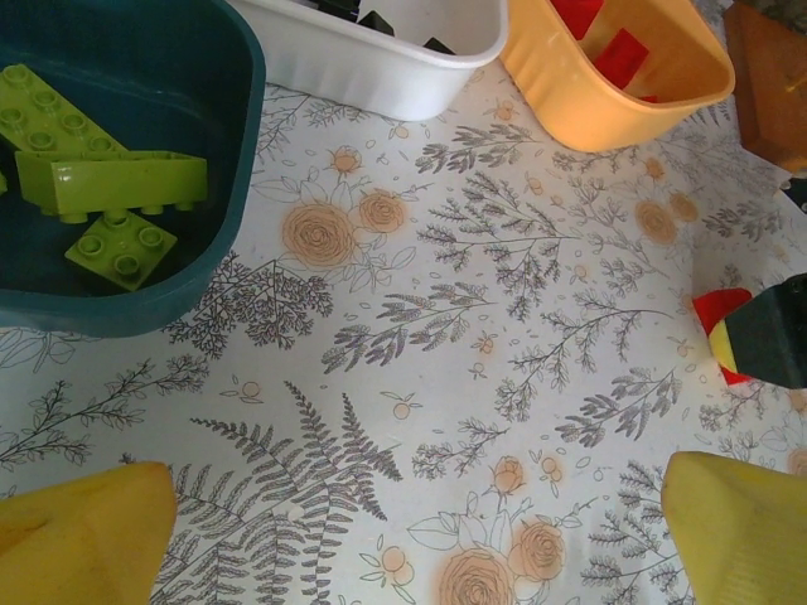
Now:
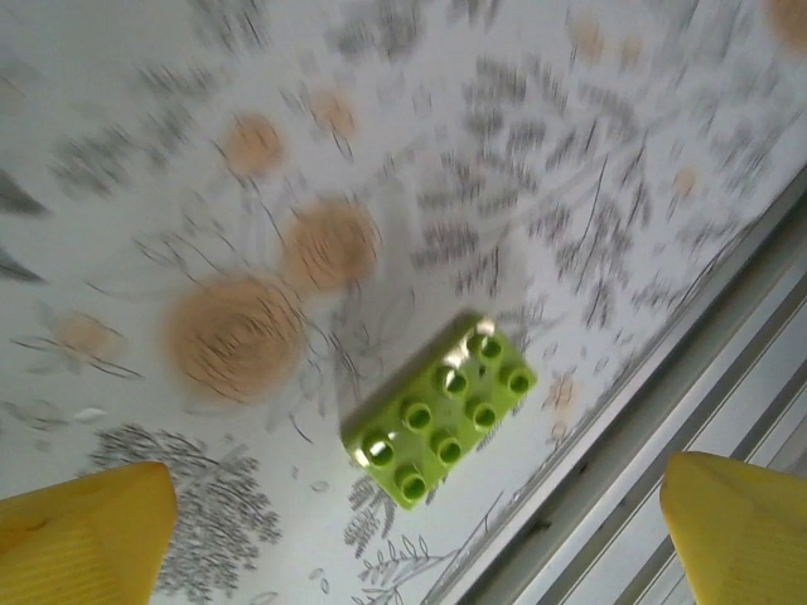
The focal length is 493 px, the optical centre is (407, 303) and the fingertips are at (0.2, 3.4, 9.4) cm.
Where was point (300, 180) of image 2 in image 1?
[529, 503]
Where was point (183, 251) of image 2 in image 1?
[461, 527]
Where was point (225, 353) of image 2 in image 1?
[465, 604]
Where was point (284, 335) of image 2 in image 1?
[501, 604]
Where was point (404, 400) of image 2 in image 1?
out of view
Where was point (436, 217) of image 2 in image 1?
[598, 552]
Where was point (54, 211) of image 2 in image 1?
[406, 482]
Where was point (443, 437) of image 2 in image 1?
out of view
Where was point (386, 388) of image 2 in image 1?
out of view
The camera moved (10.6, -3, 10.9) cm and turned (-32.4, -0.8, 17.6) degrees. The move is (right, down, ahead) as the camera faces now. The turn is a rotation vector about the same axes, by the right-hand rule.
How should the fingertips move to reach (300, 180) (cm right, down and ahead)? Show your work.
Match in image 1: (529, 503)
Lens distortion: small
Corrected for the turn = (529, 503) rotated by (32.4, 0.8, -17.6) degrees = (542, 172)
Parallax in x = 542 - 300 = 242 px
Pixels from centre = 542 - 407 = 135 px
Depth = (focal length · move right - pixels from centre · move ahead) / parallax = (493 · 10.6 - 135 · 10.9) / 242 = (5225.8 - 1471.5) / 242 = 3754.3 / 242 = 15.5 cm
Right of the camera = (x - centre x) · depth / focal length = (300 - 407) · 15.5 / 493 = -3.4 cm
Down from the camera = (y - centre y) · depth / focal length = (180 - 303) · 15.5 / 493 = -3.9 cm
Offset = (right, down, depth) - fingertips = (-3.4, -3.9, 15.5) - (0.2, 3.4, 9.4) = (-3.6, -7.3, 6.1) cm
Is that point where the fingertips would close? no
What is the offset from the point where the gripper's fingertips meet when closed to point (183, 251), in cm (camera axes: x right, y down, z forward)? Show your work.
Match in image 1: (461, 527)
Lens distortion: small
Corrected for the turn = (461, 527) rotated by (32.4, 0.8, -17.6) degrees = (483, 213)
Parallax in x = 483 - 183 = 300 px
Pixels from centre = 483 - 407 = 76 px
Depth = (focal length · move right - pixels from centre · move ahead) / parallax = (493 · 10.6 - 76 · 10.9) / 300 = (5225.8 - 828.4) / 300 = 4397.4 / 300 = 14.7 cm
Right of the camera = (x - centre x) · depth / focal length = (183 - 407) · 14.7 / 493 = -6.7 cm
Down from the camera = (y - centre y) · depth / focal length = (251 - 303) · 14.7 / 493 = -1.6 cm
Offset = (right, down, depth) - fingertips = (-6.7, -1.6, 14.7) - (0.2, 3.4, 9.4) = (-6.9, -5.0, 5.3) cm
Is that point where the fingertips would close? no
